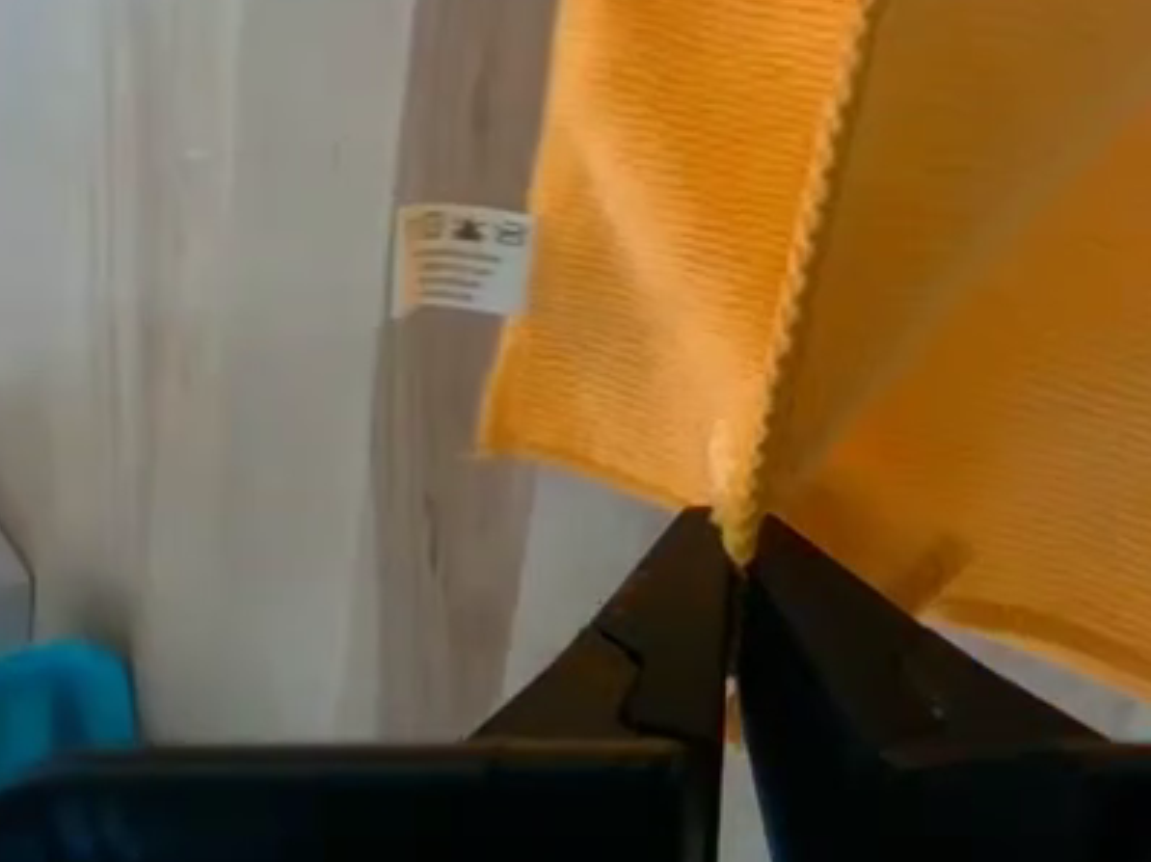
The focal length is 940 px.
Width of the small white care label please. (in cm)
2.1
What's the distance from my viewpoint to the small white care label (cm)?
19.4
